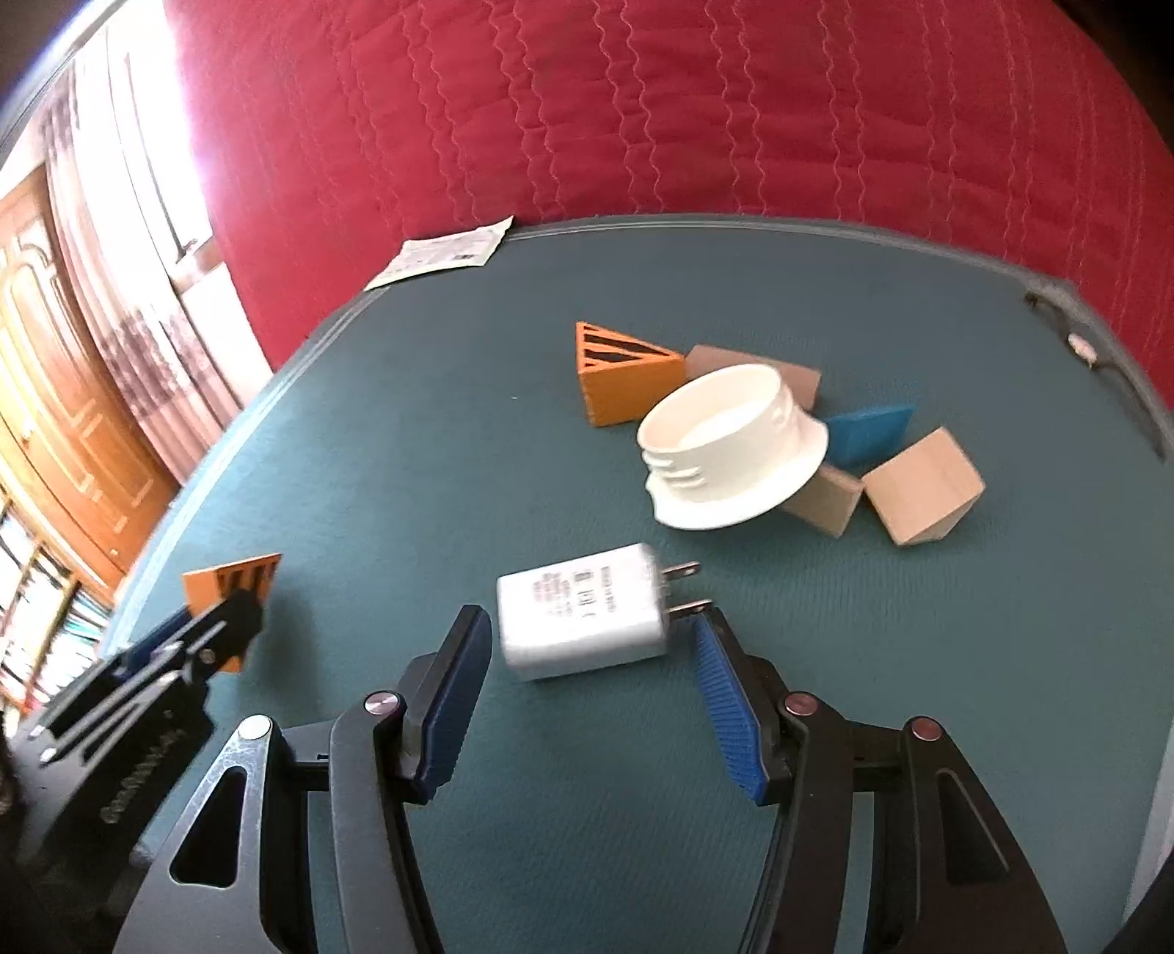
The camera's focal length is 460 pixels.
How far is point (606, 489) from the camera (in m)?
0.171
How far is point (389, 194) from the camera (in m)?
0.390
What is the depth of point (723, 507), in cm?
13.0
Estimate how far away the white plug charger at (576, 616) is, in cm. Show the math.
True span: about 4.7 cm
Opposite edges: (499, 635), (667, 594)
Span in pixels = sqrt((667 - 499)^2 + (635 - 594)^2) = 173 px
Distance = focal length * true span / span in pixels = 460 * 4.7 / 173 = 12.5 cm
